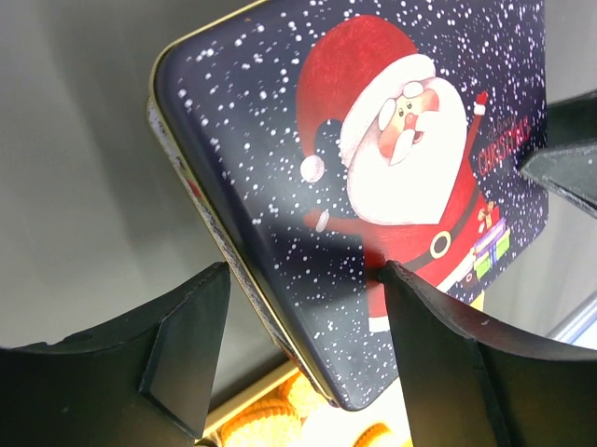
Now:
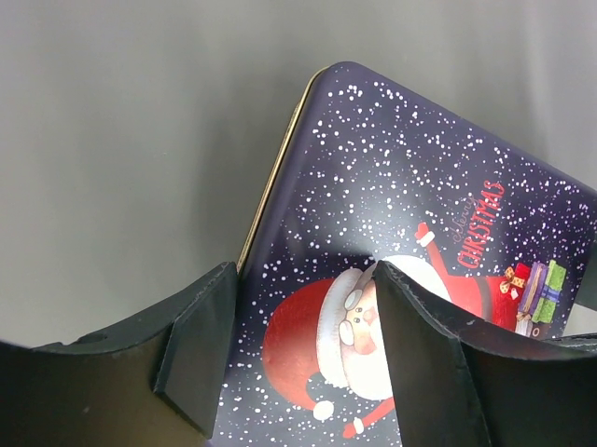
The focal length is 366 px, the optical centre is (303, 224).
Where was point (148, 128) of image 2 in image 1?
out of view
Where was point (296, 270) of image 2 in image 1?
moved
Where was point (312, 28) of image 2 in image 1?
out of view
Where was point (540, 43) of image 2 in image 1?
out of view
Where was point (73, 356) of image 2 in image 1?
on the gripper
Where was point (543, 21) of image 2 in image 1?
out of view
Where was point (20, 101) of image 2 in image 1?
out of view
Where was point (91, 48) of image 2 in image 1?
out of view
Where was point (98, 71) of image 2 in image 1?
out of view
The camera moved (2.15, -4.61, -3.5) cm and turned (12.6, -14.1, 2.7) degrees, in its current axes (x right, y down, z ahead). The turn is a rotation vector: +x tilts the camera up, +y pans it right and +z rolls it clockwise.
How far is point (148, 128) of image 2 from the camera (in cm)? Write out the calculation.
In image 1: out of view, so can't triangulate
Depth ≈ 16.4 cm
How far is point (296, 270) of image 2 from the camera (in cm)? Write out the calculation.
In image 1: it moved, so can't triangulate
Depth ≈ 14.0 cm
